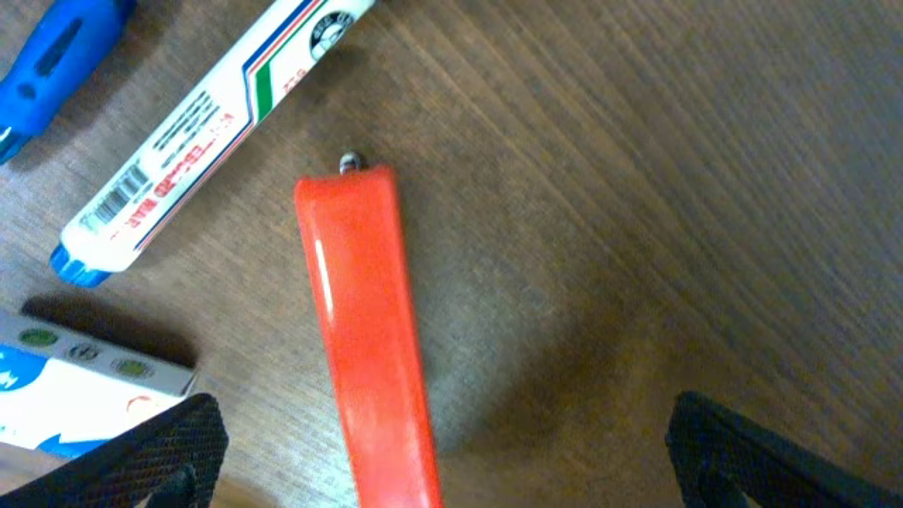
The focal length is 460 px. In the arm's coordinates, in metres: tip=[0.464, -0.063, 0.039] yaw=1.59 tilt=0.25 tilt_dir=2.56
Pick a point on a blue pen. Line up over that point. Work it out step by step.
Blue pen: at (76, 34)
Spot straight below the gripper: (426, 324)
Gap right in the picture ≈ -0.080 m
Gap up in the picture ≈ 0.078 m
Picture right, in the arm's axes = (cos(yaw), sin(yaw)) = (cos(1.59), sin(1.59)) = (-0.019, 1.000)
Picture up, in the arm's axes = (-sin(yaw), cos(yaw)) = (-1.000, -0.019)
Move = gap right · picture right + gap up · picture up = -0.080 · (-0.019, 1.000) + 0.078 · (-1.000, -0.019) = (-0.076, -0.081) m
Target = tip + move = (0.464, -0.063) + (-0.076, -0.081) = (0.388, -0.144) m
Length of the move = √((-0.076)² + (-0.081)²) = 0.111 m
Already lined up (within 0.02 m)? 0.111 ≥ 0.02, so no
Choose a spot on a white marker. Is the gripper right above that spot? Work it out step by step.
White marker: at (251, 78)
Spot straight below the gripper: (426, 324)
Gap right in the picture ≈ -0.042 m
Gap up in the picture ≈ 0.069 m
Picture right, in the arm's axes = (cos(yaw), sin(yaw)) = (cos(1.59), sin(1.59)) = (-0.019, 1.000)
Picture up, in the arm's axes = (-sin(yaw), cos(yaw)) = (-1.000, -0.019)
Move = gap right · picture right + gap up · picture up = -0.042 · (-0.019, 1.000) + 0.069 · (-1.000, -0.019) = (-0.068, -0.043) m
Target = tip + move = (0.464, -0.063) + (-0.068, -0.043) = (0.396, -0.106) m
Length of the move = √((-0.068)² + (-0.043)²) = 0.080 m
Lined up (within 0.02 m)? 0.080 ≥ 0.02, so no
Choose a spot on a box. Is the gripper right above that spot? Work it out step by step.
Box: at (82, 387)
Spot straight below the gripper: (426, 324)
Gap right in the picture ≈ -0.089 m
Gap up in the picture ≈ -0.006 m
Picture right, in the arm's axes = (cos(yaw), sin(yaw)) = (cos(1.59), sin(1.59)) = (-0.019, 1.000)
Picture up, in the arm's axes = (-sin(yaw), cos(yaw)) = (-1.000, -0.019)
Move = gap right · picture right + gap up · picture up = -0.089 · (-0.019, 1.000) + (-0.006) · (-1.000, -0.019) = (0.008, -0.089) m
Target = tip + move = (0.464, -0.063) + (0.008, -0.089) = (0.472, -0.152) m
Length of the move = √(0.008² + (-0.089)²) = 0.089 m
Lined up (within 0.02 m)? 0.089 ≥ 0.02, so no
